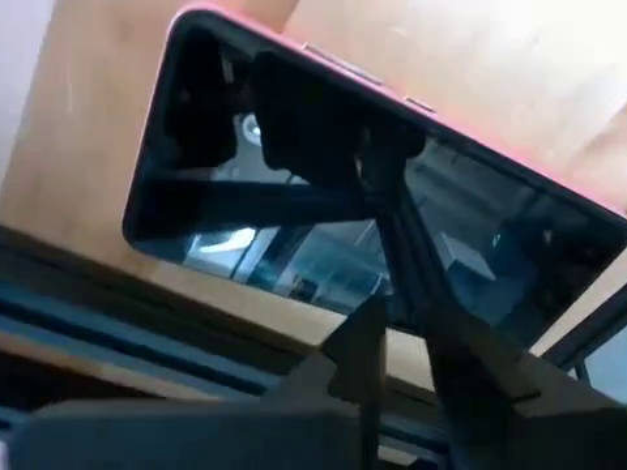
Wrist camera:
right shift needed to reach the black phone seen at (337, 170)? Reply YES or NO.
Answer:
NO
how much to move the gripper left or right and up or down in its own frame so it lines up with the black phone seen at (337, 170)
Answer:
left: 0.8in, up: 1.2in
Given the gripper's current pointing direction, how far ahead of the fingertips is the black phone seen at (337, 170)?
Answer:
1.2in
